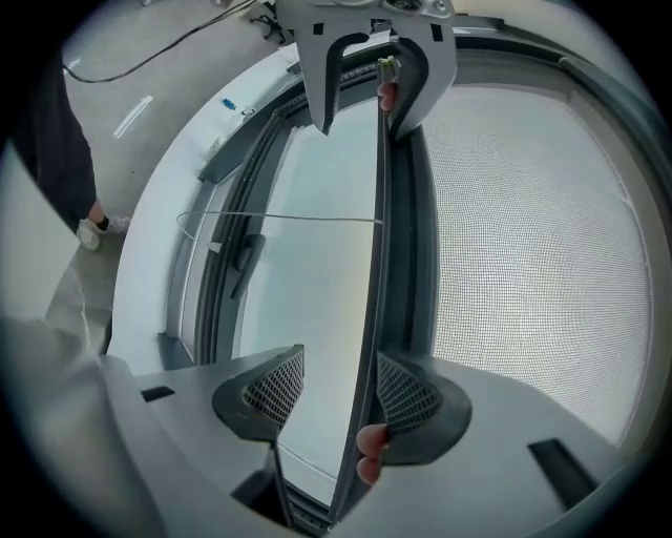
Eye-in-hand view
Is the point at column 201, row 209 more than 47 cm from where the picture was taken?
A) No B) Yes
B

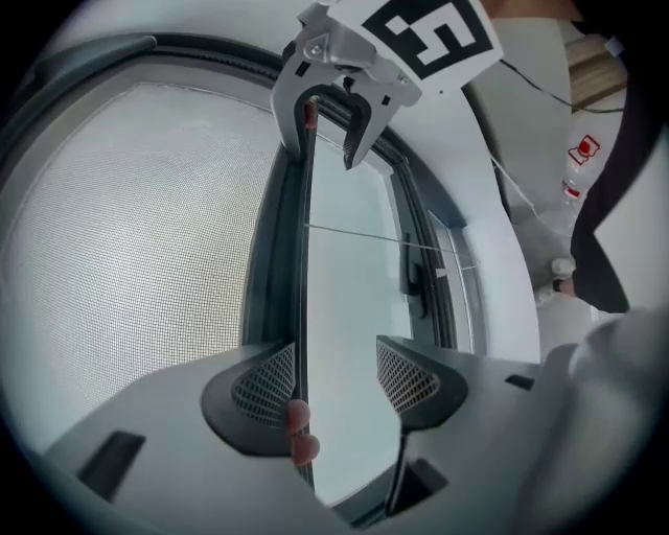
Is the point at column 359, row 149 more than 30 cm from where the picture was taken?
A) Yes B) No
B

